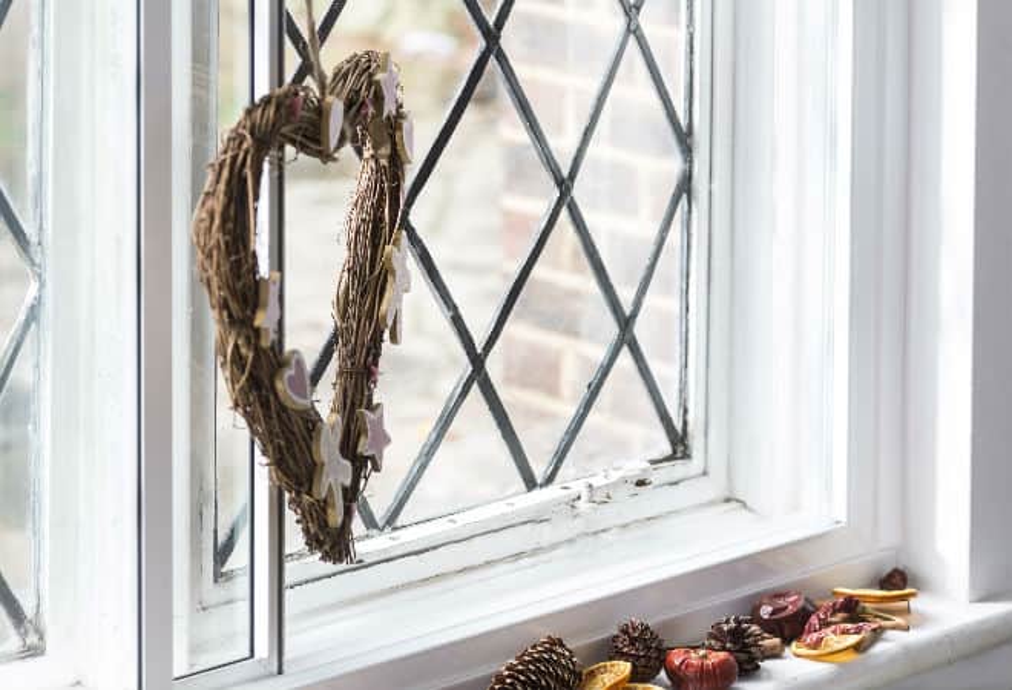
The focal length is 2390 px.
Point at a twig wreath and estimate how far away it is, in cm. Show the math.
Position in the image: (359, 292)
Endpoints: (308, 545), (313, 25)
Span in pixels = sqrt((313 - 308)^2 + (545 - 25)^2) = 520 px
Actual span ≈ 31.4 cm
Distance = focal length * actual span / span in pixels = 2390 * 31.4 / 520 = 144.3 cm
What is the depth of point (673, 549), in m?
1.790
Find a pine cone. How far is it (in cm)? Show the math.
Position in the image: (742, 641)
Endpoints: (710, 630), (779, 653)
Span in pixels = sqrt((779 - 710)^2 + (653 - 630)^2) = 73 px
Actual span ≈ 5.1 cm
Distance = focal length * actual span / span in pixels = 2390 * 5.1 / 73 = 167.0 cm
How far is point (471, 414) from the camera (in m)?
1.749
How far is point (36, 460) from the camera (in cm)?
147.2
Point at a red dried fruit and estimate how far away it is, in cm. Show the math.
Position in the image: (782, 614)
Endpoints: (752, 615), (814, 611)
Span in pixels = sqrt((814 - 752)^2 + (615 - 611)^2) = 62 px
Actual span ≈ 4.6 cm
Distance = focal length * actual span / span in pixels = 2390 * 4.6 / 62 = 177.3 cm
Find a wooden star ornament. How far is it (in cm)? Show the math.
Position in the image: (330, 469)
Endpoints: (330, 416), (335, 526)
Span in pixels = sqrt((335 - 330)^2 + (526 - 416)^2) = 110 px
Actual span ≈ 6.7 cm
Distance = focal length * actual span / span in pixels = 2390 * 6.7 / 110 = 145.6 cm
